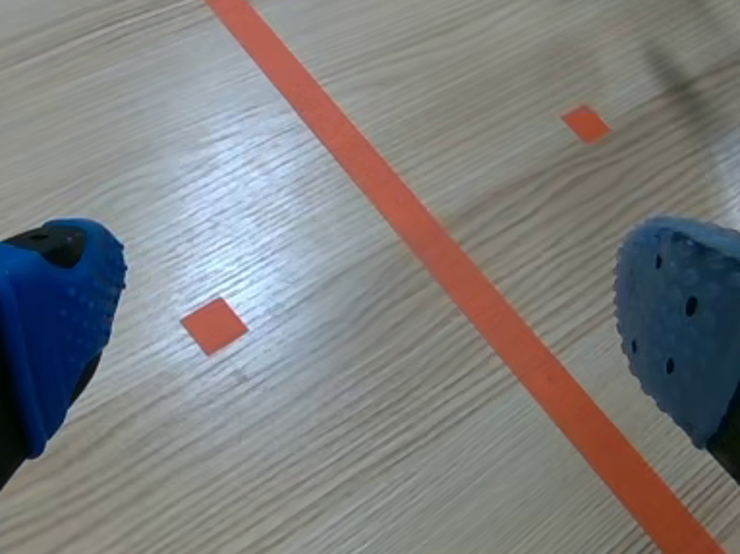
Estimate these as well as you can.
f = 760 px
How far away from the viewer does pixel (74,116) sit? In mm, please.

around 343 mm

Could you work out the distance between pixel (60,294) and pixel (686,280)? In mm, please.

around 83 mm

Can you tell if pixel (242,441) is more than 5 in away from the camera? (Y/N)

Y

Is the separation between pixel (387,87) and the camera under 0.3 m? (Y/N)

N

